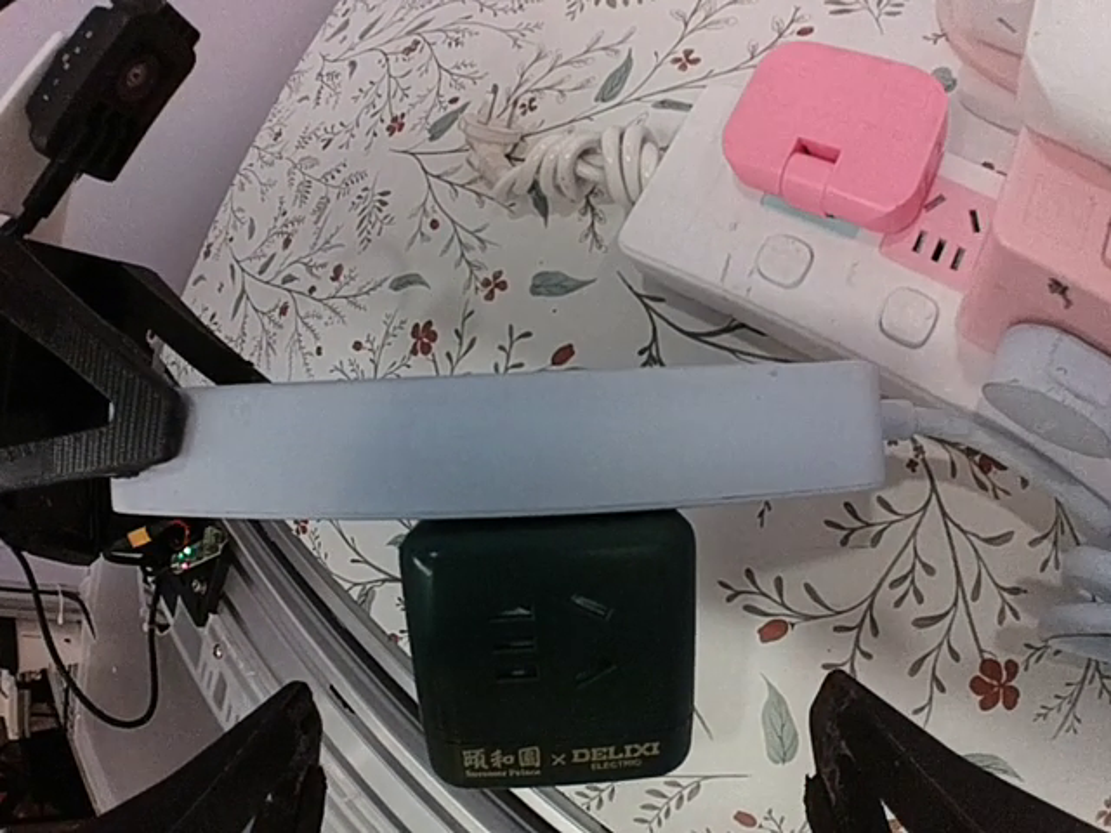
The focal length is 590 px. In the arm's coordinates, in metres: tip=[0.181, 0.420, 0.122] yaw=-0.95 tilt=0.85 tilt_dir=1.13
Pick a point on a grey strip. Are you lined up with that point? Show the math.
Grey strip: at (521, 443)
Where the gripper would land, going straight down: (590, 708)
Gap right in the image ≈ -0.003 m
Gap up in the image ≈ 0.049 m
Image right, in the arm's axes = (cos(yaw), sin(yaw)) = (cos(-0.95), sin(-0.95)) = (0.582, -0.813)
Image up, in the arm's axes = (-sin(yaw), cos(yaw)) = (0.813, 0.582)
Move = gap right × image right + gap up × image up = -0.003 × (0.582, -0.813) + 0.049 × (0.813, 0.582) = (0.038, 0.031) m
Target = tip + move = (0.181, 0.420) + (0.038, 0.031) = (0.219, 0.451) m
Distance to move = √(0.038² + 0.031²) = 0.049 m
Lined up (within 0.02 m)? 0.049 ≥ 0.02, so no
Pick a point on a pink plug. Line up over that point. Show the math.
Pink plug: at (834, 141)
Where the gripper would land, going straight down: (590, 708)
Gap right in the image ≈ 0.065 m
Gap up in the image ≈ 0.141 m
Image right, in the arm's axes = (cos(yaw), sin(yaw)) = (cos(-0.95), sin(-0.95)) = (0.582, -0.813)
Image up, in the arm's axes = (-sin(yaw), cos(yaw)) = (0.813, 0.582)
Move = gap right × image right + gap up × image up = 0.065 × (0.582, -0.813) + 0.141 × (0.813, 0.582) = (0.152, 0.029) m
Target = tip + move = (0.181, 0.420) + (0.152, 0.029) = (0.333, 0.449) m
Distance to move = √(0.152² + 0.029²) = 0.155 m
Lined up to begin with (within 0.02 m)? 0.155 ≥ 0.02, so no
